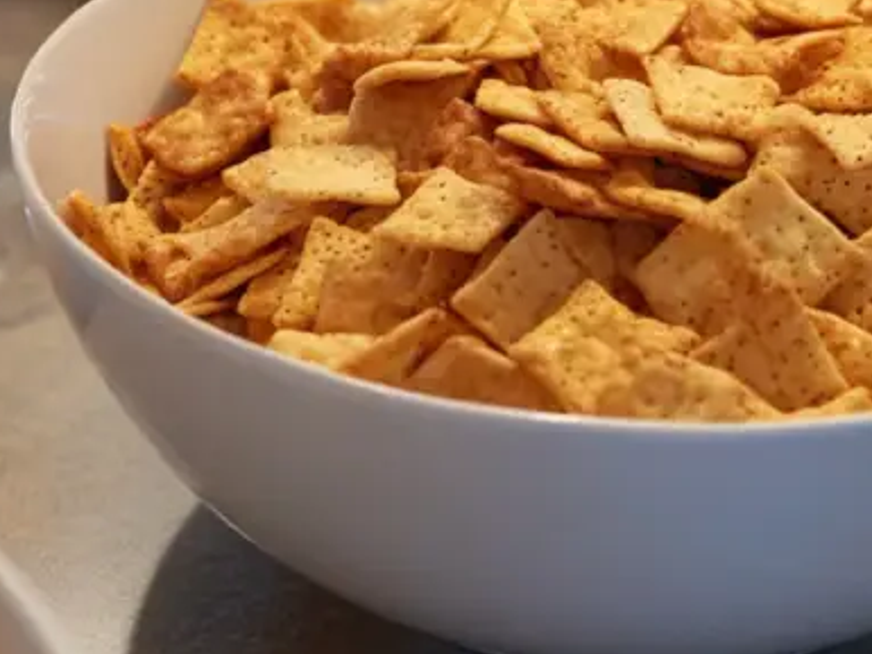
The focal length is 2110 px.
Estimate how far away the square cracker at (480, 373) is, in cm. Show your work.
Endpoints: (407, 379), (559, 408)
Real size ≈ 4.2 cm
Size in the image = √((559 − 407)² + (408 − 379)²) = 155 px
Depth = focal length × real size ÷ size in the image = 2110 × 4.2 ÷ 155 = 57.2 cm
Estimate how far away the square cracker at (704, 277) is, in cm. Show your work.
Endpoints: (655, 317), (741, 235)
Real size ≈ 3.3 cm
Size in the image = √((741 − 655)² + (317 − 235)²) = 119 px
Depth = focal length × real size ÷ size in the image = 2110 × 3.3 ÷ 119 = 58.5 cm
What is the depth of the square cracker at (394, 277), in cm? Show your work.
Endpoints: (323, 273), (469, 273)
Real size ≈ 4.2 cm
Size in the image = 469 − 323 = 146 px
Depth = focal length × real size ÷ size in the image = 2110 × 4.2 ÷ 146 = 60.7 cm
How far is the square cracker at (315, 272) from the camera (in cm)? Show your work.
Endpoints: (342, 224), (294, 330)
Real size ≈ 3.4 cm
Size in the image = √((342 − 294)² + (330 − 224)²) = 116 px
Depth = focal length × real size ÷ size in the image = 2110 × 3.4 ÷ 116 = 61.8 cm
